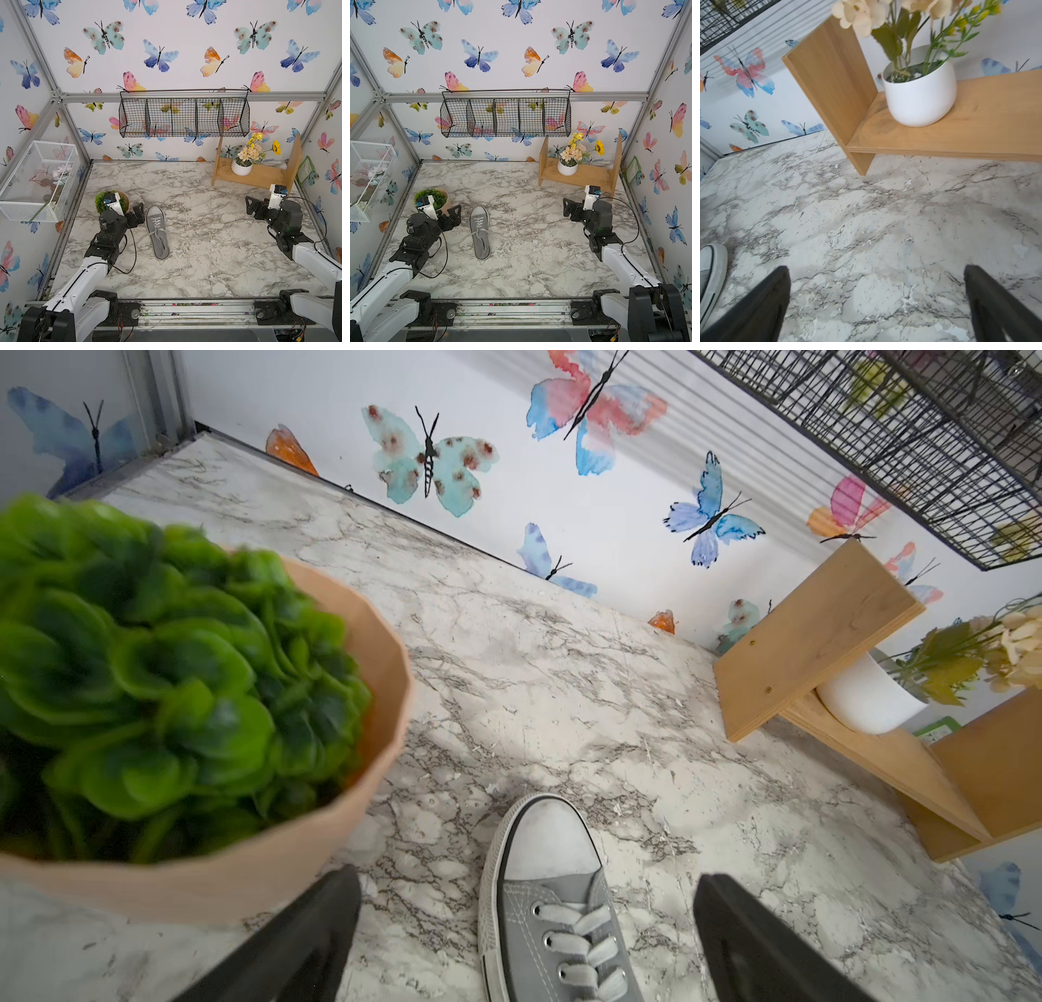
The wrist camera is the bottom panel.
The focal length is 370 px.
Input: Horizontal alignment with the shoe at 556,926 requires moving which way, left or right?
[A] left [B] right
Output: [B]
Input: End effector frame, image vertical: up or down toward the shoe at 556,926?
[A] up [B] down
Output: [B]
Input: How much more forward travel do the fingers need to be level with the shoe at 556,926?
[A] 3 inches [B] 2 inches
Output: [A]
